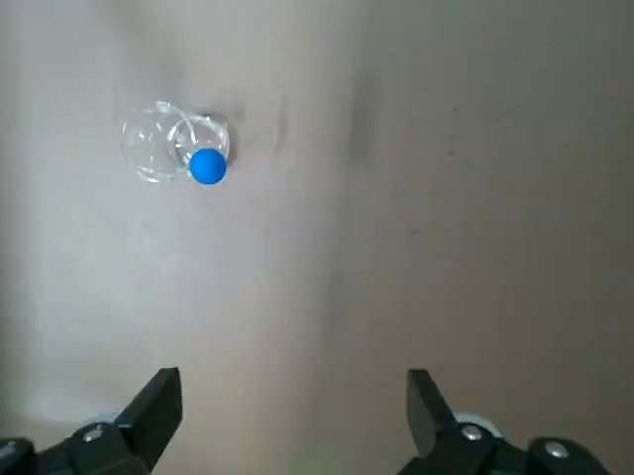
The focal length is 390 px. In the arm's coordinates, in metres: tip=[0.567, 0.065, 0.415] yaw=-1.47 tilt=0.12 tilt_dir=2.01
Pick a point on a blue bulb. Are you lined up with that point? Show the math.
Blue bulb: pixel (214, 165)
Going straight down, the gripper lands at: (346, 232)
Gap right in the image ≈ -0.140 m
Gap up in the image ≈ 0.094 m
Image right, in the arm's axes = (cos(yaw), sin(yaw)) = (cos(-1.47), sin(-1.47)) = (0.101, -0.995)
Image up, in the arm's axes = (-sin(yaw), cos(yaw)) = (0.995, 0.101)
Move = gap right · image right + gap up · image up = -0.140 · (0.101, -0.995) + 0.094 · (0.995, 0.101) = (0.079, 0.149) m
New position = tip + move = (0.567, 0.065) + (0.079, 0.149) = (0.646, 0.214) m
Distance to move = √(0.079² + 0.149²) = 0.169 m
Lined up (within 0.02 m)? 0.169 ≥ 0.02, so no
